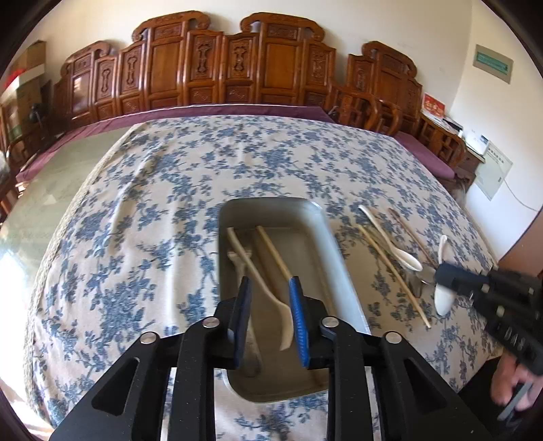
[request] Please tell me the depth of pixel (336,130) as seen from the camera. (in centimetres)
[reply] 60.0 centimetres
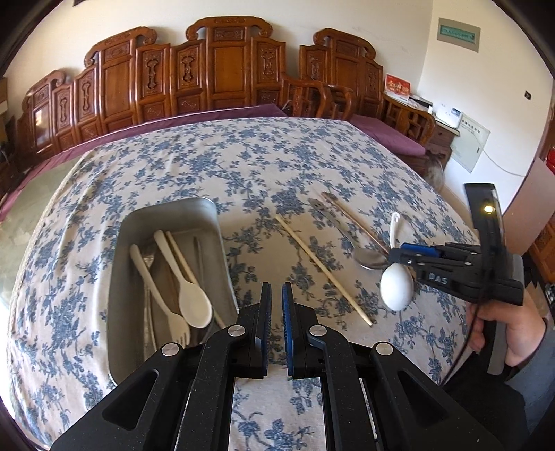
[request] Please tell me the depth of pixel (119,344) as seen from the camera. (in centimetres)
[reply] 13.1 centimetres
